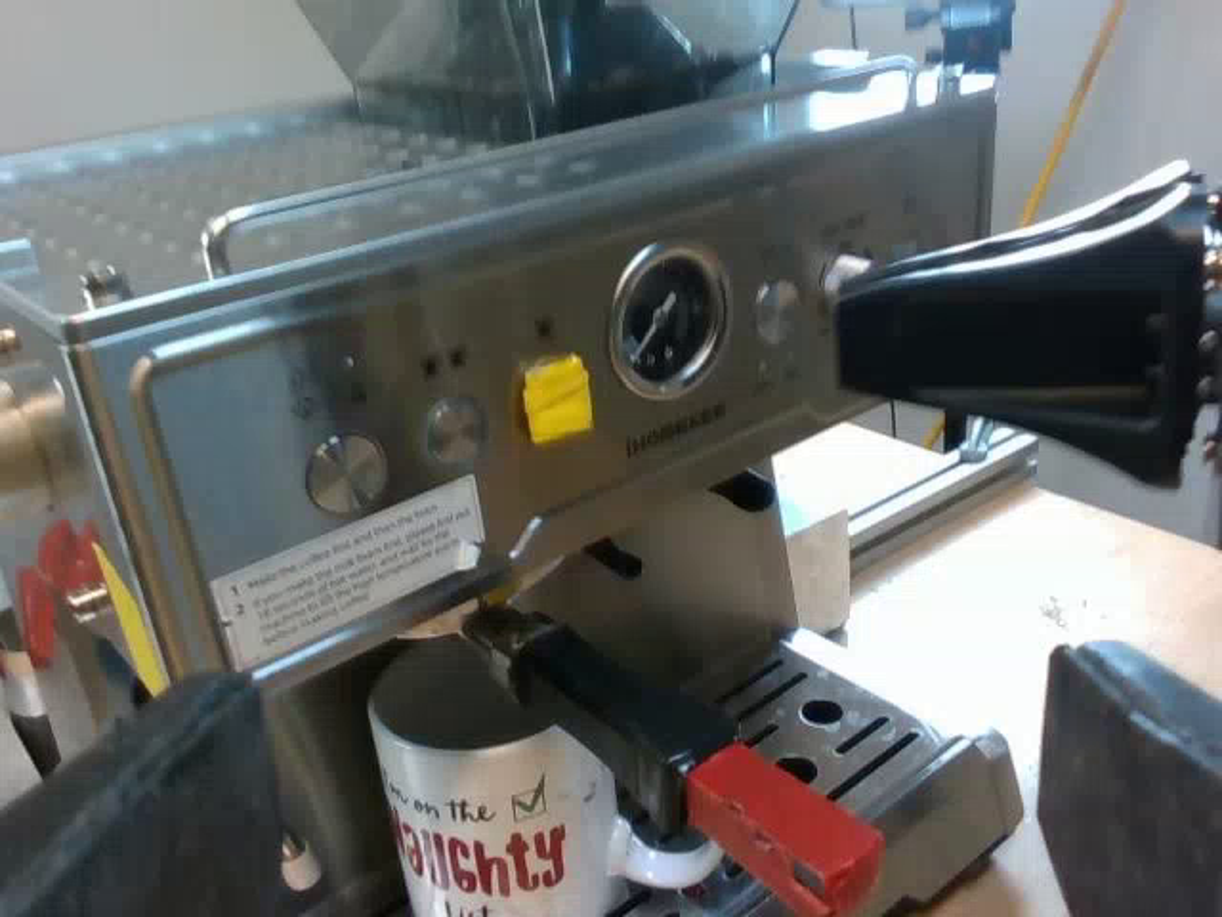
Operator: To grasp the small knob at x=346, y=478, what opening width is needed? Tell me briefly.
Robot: About 1.9 centimeters, judging by the image.
